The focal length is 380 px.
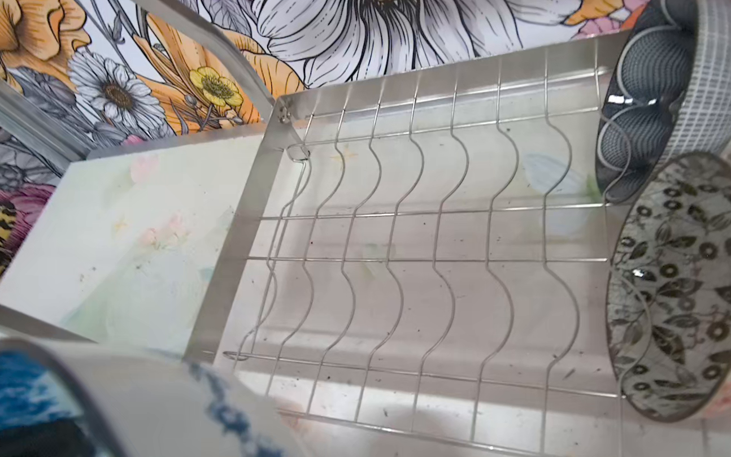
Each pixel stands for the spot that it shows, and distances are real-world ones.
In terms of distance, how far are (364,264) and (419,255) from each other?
53 millimetres

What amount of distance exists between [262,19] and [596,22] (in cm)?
33.2

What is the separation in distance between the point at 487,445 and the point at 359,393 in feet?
0.342

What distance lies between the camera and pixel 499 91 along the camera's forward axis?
34.3cm

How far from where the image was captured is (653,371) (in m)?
0.191

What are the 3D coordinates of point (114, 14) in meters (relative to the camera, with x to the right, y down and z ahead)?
(-0.282, -0.222, 0.491)

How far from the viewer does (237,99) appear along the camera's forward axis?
553mm

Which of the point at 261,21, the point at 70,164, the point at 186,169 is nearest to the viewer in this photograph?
the point at 261,21

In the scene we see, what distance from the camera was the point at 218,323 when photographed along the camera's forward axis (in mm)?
316

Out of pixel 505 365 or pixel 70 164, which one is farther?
pixel 70 164

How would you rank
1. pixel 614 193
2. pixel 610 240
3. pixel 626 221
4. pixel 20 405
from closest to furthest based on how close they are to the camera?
pixel 20 405 → pixel 626 221 → pixel 614 193 → pixel 610 240

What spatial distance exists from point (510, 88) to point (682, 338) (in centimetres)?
22.8

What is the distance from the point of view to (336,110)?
1.344ft

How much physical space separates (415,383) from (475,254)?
111 millimetres

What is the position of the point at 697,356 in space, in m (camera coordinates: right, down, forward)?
(0.179, 0.064, 0.185)

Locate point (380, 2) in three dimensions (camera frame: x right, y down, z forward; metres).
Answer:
(0.016, -0.199, 0.401)

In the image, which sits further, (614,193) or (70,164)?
(70,164)

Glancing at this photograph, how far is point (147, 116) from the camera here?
0.623 meters

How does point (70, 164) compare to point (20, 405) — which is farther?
point (70, 164)

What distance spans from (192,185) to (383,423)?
1.294ft

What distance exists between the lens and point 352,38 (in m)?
0.438

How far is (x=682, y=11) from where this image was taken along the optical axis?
229 millimetres

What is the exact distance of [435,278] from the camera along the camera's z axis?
31.3 cm
